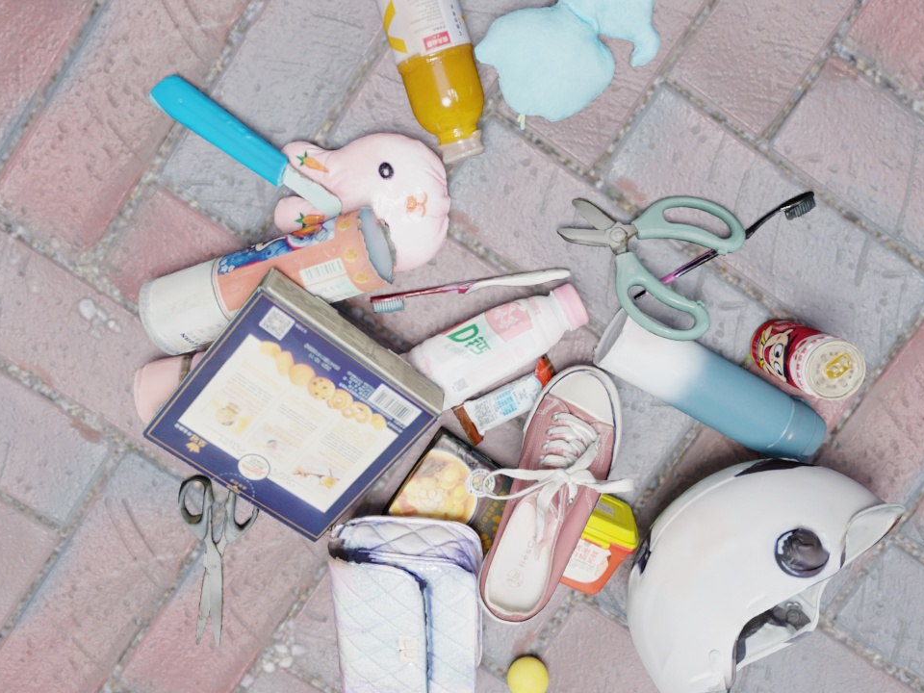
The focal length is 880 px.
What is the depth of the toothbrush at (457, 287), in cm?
81.3
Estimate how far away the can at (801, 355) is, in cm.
77.2
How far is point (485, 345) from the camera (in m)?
0.762
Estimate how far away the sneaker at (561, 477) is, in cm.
74.2
